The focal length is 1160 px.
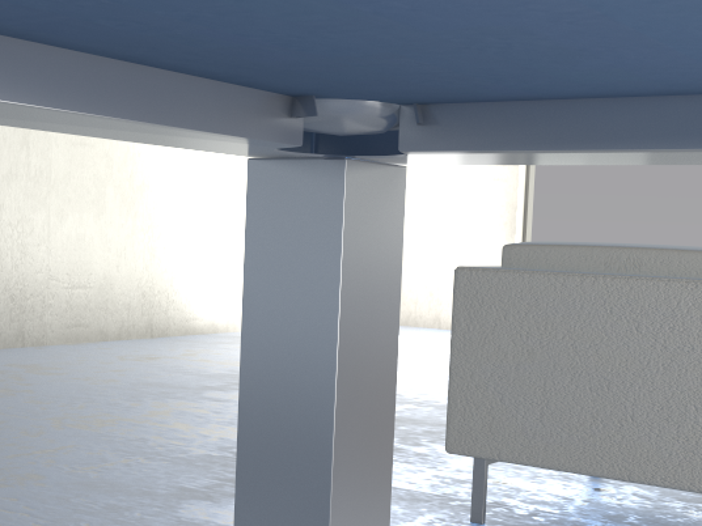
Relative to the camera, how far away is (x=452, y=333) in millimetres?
2704

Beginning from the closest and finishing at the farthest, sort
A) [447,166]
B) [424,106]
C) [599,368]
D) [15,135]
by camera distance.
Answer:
[424,106]
[599,368]
[15,135]
[447,166]

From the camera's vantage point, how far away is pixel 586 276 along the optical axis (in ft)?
8.31

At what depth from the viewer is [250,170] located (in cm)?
101

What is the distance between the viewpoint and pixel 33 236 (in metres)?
6.04

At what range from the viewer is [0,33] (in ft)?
2.05

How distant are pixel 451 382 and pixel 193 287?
4618mm

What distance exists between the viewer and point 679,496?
3.10 metres

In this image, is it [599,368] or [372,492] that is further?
[599,368]

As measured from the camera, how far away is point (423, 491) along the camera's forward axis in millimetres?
3004

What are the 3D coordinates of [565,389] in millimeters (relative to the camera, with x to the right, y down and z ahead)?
(466, 277, 2554)

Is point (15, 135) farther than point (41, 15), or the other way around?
point (15, 135)

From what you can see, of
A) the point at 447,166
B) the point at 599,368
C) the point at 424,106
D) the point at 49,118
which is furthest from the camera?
the point at 447,166

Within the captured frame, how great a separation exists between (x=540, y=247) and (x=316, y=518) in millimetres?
1762

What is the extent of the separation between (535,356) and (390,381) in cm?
160

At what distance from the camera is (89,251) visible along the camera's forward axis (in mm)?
6396

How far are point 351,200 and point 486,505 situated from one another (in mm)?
2041

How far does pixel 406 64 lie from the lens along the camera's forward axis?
69 cm

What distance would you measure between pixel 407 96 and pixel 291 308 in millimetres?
236

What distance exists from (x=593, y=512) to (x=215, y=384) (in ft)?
7.78

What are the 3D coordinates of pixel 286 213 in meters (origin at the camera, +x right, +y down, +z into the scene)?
(-0.06, -0.04, 0.99)

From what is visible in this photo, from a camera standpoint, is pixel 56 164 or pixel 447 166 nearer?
pixel 56 164

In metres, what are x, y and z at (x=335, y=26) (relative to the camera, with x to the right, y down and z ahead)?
(-0.01, -0.11, 0.57)
